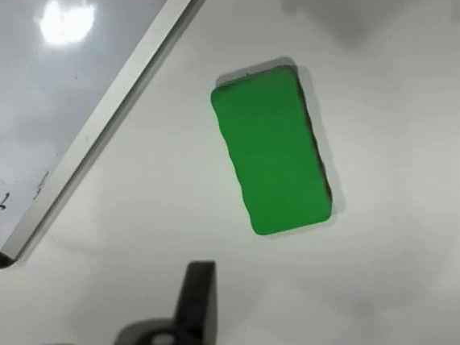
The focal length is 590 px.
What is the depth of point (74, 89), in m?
0.39
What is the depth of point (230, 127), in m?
0.38
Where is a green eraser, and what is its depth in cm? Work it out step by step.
Position in the image: (259, 104)
Endpoints: (250, 76), (298, 226)
Apparent span = √((298 − 250)² + (226 − 76)²) = 157 px
Physical span ≈ 10.2 cm
Distance = focal length × physical span ÷ apparent span = 590 × 10.2 ÷ 157 = 38.3 cm
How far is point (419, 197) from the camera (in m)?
0.40
